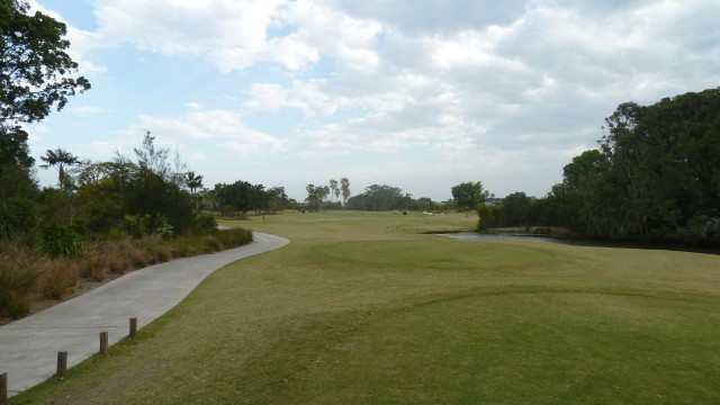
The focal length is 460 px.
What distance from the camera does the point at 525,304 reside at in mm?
9086

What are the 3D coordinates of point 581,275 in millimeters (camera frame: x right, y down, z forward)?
(6594, 2165, 13719)

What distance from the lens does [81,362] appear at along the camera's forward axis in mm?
6473

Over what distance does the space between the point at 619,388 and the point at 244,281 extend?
10656 mm

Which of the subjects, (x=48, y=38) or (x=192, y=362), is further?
(x=48, y=38)

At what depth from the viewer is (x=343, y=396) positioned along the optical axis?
15.8 feet

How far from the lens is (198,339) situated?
7441mm

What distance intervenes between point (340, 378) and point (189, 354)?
2.59 metres

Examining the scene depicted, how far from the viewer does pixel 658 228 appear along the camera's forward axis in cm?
4441

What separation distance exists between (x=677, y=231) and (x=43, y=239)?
152ft

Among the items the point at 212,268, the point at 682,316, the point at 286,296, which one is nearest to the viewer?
the point at 682,316

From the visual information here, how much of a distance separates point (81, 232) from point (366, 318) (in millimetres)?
14138

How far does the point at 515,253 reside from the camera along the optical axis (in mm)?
18156

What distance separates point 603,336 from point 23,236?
17024 millimetres

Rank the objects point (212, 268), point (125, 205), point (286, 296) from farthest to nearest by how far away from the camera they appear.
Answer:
point (125, 205), point (212, 268), point (286, 296)

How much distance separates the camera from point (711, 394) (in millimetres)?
4738

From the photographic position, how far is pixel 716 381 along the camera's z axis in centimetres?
507

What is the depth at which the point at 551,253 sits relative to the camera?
1838 cm

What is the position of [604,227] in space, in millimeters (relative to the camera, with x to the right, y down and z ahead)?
(25771, 2666, 48438)

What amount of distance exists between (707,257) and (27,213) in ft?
87.1

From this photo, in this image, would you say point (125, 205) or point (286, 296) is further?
point (125, 205)

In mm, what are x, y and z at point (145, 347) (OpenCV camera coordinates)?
(-3369, 2273, 7230)

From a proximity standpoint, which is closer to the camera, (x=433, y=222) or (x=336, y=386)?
(x=336, y=386)
